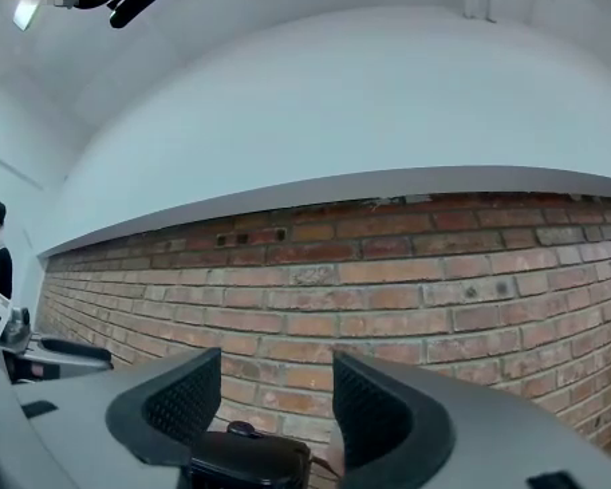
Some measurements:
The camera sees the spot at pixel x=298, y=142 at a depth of 0.456 m.
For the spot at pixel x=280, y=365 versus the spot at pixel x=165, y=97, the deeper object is the spot at pixel x=165, y=97.
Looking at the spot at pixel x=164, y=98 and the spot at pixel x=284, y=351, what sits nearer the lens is the spot at pixel x=284, y=351.
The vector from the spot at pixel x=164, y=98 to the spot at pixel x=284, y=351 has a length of 1.552 m.
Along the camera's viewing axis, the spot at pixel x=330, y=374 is 0.371 m out.
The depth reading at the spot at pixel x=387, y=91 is 0.467 m.
